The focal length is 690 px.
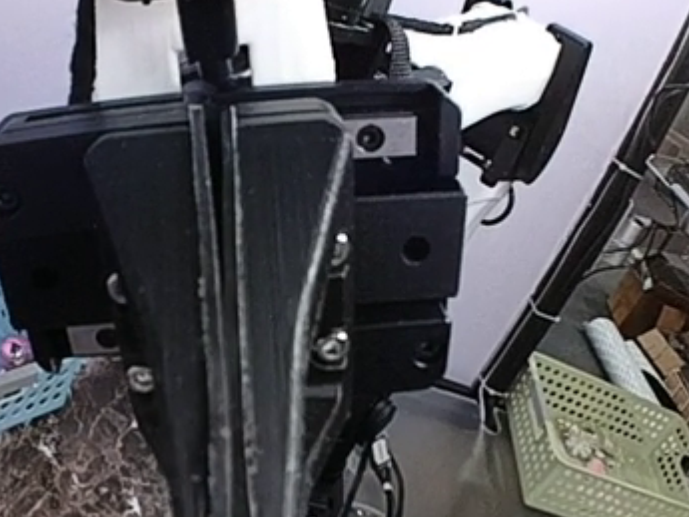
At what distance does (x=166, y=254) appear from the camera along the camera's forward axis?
97mm

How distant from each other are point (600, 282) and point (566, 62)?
3803mm

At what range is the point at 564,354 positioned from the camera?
2992 millimetres

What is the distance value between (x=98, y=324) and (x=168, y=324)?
0.219 ft

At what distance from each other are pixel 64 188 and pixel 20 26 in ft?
2.105

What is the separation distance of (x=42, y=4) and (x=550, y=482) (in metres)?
0.755

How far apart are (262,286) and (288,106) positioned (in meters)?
0.043

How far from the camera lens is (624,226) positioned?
0.760 meters

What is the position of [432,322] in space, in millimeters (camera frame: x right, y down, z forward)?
(20, 14, 151)

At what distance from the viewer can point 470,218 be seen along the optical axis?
1.664 ft

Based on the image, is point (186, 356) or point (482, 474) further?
point (482, 474)

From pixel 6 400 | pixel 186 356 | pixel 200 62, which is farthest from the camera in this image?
pixel 6 400

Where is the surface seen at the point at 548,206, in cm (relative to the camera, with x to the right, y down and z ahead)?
(23.7, -6.1, 77.4)

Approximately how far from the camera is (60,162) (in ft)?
0.393

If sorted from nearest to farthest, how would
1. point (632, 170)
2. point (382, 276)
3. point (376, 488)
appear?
point (382, 276) → point (376, 488) → point (632, 170)

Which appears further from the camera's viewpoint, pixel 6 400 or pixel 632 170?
pixel 632 170

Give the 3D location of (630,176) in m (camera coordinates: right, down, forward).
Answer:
(0.325, -0.095, 0.733)

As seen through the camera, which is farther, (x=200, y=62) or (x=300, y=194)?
(x=200, y=62)

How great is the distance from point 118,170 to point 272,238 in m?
0.030

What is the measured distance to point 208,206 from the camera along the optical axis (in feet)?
0.337

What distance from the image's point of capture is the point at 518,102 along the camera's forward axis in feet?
1.402

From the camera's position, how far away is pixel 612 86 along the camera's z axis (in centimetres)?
71.1

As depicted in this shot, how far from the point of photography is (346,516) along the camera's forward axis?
601mm
